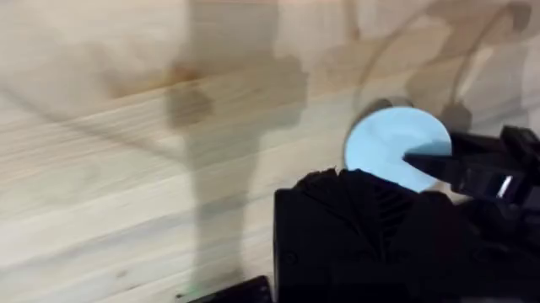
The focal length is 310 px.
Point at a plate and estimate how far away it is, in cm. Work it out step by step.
Pixel: (384, 138)
Opposite edges: (351, 126), (441, 155)
Size in pixels = √((441 − 351)² + (155 − 126)²) = 95 px
True size ≈ 11.0 cm
Depth = focal length × true size ÷ size in pixels = 310 × 11.0 ÷ 95 = 35.9 cm
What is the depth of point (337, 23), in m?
0.290
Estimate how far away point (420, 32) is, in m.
0.324
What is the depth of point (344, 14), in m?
0.288
